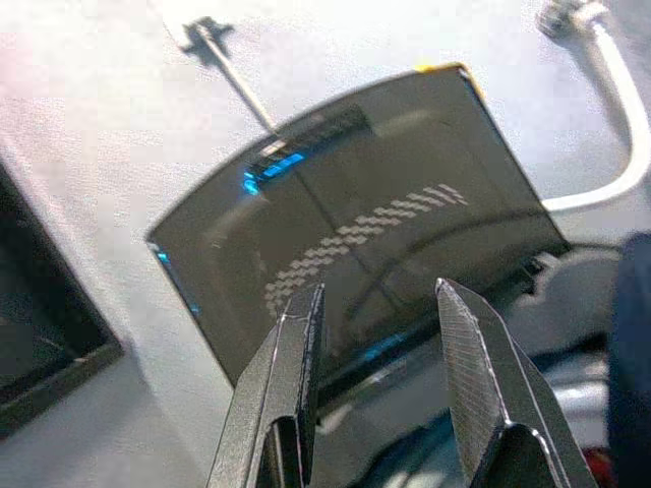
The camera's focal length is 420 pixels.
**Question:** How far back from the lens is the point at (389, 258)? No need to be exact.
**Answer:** 47cm

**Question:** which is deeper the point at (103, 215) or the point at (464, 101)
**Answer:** the point at (103, 215)

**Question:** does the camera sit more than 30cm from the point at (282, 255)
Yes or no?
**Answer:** yes

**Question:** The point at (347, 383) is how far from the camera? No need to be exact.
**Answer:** 46cm

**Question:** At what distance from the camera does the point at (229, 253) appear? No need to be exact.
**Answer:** 47cm

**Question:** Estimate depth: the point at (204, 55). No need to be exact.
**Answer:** 63cm

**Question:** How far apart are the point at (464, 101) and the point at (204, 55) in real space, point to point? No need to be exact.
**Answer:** 40cm

